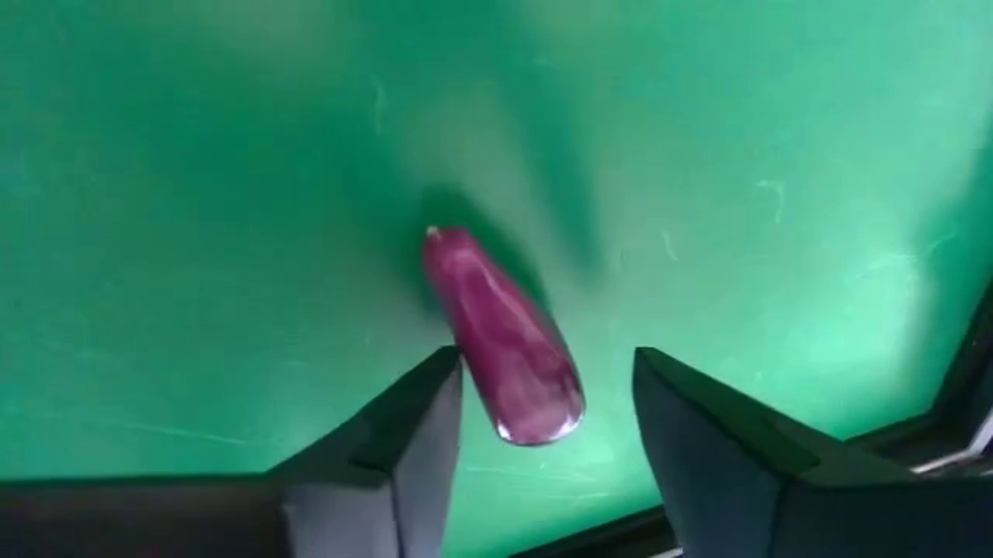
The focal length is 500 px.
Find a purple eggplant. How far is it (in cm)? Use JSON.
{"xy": [505, 332], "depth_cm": 9.4}
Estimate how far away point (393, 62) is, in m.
0.07
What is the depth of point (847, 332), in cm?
14.1
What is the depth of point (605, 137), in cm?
8.9
